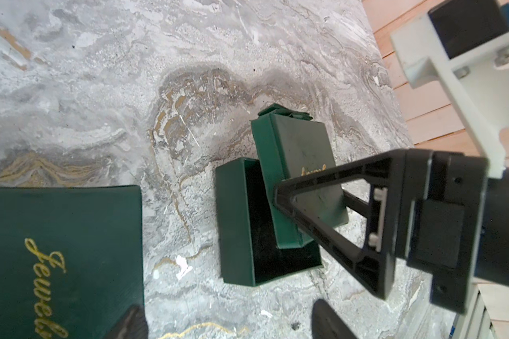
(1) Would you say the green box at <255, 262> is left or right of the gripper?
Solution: Right
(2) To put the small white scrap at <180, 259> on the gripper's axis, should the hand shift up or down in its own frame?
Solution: Down
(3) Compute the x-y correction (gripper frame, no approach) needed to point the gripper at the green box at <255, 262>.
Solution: 1.9cm to the right and 6.0cm down
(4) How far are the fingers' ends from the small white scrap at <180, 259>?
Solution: About 9.3cm
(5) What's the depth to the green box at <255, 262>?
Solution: About 19.3cm
